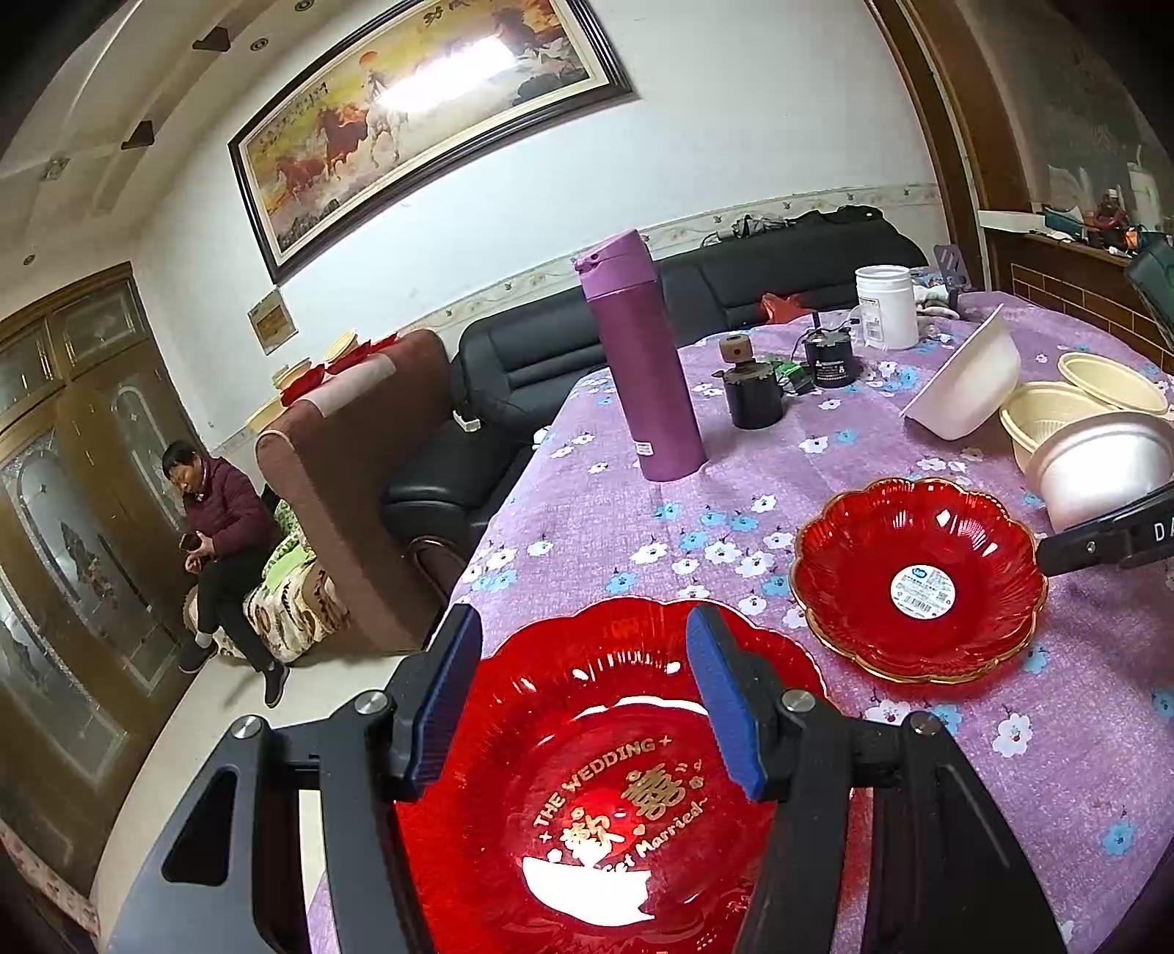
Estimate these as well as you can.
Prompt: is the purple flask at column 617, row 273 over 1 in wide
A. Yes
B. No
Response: A

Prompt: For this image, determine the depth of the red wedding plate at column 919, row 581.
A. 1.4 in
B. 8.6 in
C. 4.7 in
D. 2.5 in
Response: B

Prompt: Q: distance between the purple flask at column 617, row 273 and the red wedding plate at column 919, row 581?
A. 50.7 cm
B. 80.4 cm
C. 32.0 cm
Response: C

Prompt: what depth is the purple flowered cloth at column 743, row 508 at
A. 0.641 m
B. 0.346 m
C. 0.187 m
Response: B

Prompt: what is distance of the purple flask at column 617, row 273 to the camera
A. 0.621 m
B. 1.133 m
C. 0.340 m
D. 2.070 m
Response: C

